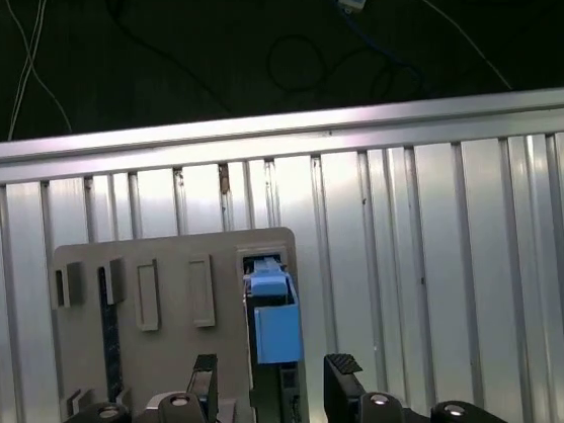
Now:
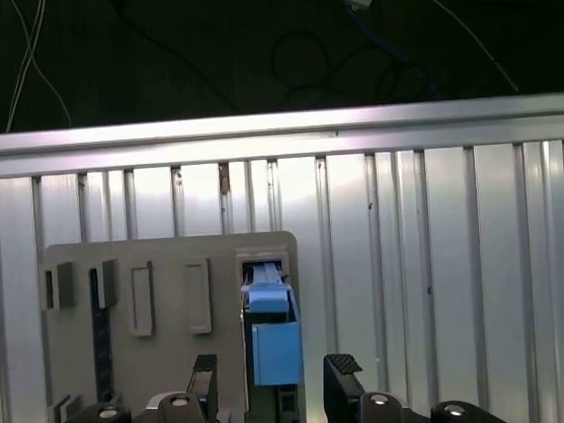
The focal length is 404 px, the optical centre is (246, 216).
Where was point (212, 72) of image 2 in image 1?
[209, 77]
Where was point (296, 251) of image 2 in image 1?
[294, 247]
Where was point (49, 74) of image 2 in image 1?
[48, 83]
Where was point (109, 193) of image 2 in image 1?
[115, 196]
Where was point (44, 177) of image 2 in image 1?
[52, 181]
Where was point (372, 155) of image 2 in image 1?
[364, 152]
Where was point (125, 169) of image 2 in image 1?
[129, 172]
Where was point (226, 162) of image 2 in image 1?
[225, 163]
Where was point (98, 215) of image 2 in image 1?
[104, 216]
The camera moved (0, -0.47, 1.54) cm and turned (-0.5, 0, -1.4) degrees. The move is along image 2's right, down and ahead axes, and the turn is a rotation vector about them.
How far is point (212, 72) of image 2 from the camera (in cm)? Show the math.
Same point in image 1: (209, 77)
Lens distortion: small
Corrected for the turn = (209, 77) rotated by (0.5, 0, 1.4) degrees = (212, 72)
Shift in x = 212 − 212 = 0 px, too small to triangulate
Estimated depth ≈ 116.7 cm
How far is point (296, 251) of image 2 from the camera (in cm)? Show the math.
Same point in image 1: (294, 247)
Lens distortion: small
Corrected for the turn = (294, 247) rotated by (0.5, 0, 1.4) degrees = (293, 245)
Shift in y = 245 − 251 = -6 px, too small to triangulate
Estimated depth ≈ 32.4 cm
